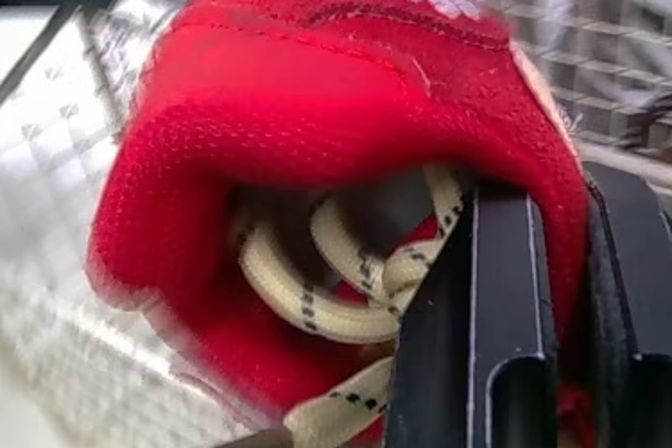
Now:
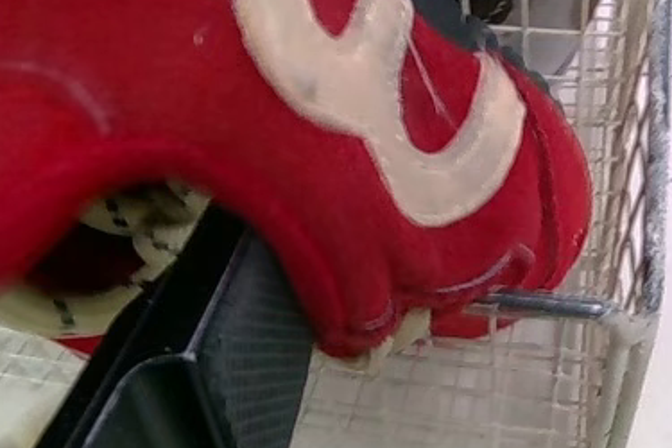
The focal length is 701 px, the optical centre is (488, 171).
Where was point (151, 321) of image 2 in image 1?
on the gripper
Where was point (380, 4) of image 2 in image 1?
moved
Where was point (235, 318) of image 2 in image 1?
on the gripper
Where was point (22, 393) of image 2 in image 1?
out of view
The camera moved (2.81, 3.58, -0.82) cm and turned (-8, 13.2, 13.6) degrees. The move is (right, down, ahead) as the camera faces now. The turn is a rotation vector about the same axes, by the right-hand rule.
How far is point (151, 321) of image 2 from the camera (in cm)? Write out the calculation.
Same point in image 1: it moves with the camera, so can't triangulate
Depth ≈ 6.3 cm
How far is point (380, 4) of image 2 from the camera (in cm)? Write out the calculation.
Same point in image 1: it moved, so can't triangulate
Depth ≈ 8.6 cm
